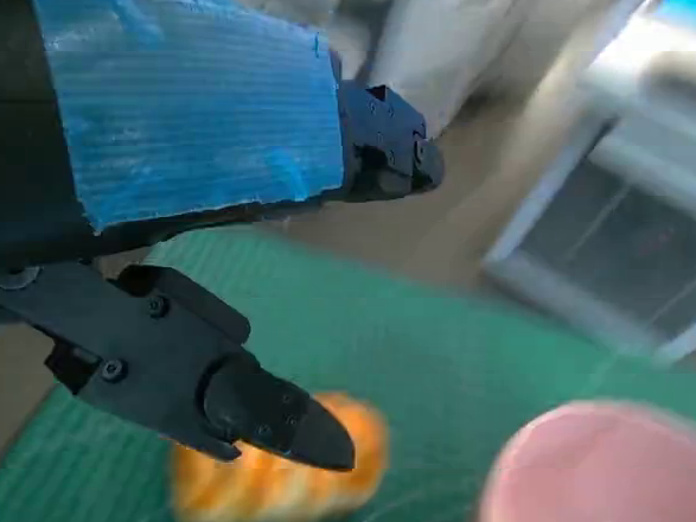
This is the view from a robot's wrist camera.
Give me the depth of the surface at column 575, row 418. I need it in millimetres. Roughly 239 millimetres from the viewpoint.
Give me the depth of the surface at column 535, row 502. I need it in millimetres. Roughly 262 millimetres from the viewpoint.
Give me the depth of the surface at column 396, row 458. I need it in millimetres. Roughly 292 millimetres from the viewpoint.
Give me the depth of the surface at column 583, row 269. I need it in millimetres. Roughly 1310 millimetres from the viewpoint.
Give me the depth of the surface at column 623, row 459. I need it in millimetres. Roughly 261 millimetres from the viewpoint.
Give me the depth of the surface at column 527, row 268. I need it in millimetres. Roughly 1399 millimetres from the viewpoint.
